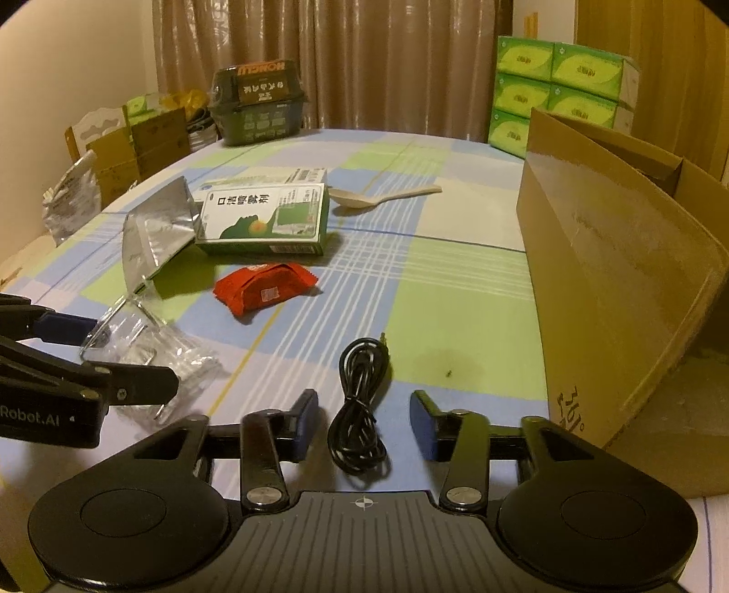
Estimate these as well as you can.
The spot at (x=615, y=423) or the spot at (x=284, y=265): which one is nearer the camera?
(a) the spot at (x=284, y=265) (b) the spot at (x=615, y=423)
b
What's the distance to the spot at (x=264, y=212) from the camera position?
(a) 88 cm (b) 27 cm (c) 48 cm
b
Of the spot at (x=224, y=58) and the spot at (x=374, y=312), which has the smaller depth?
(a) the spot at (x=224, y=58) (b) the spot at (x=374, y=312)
b
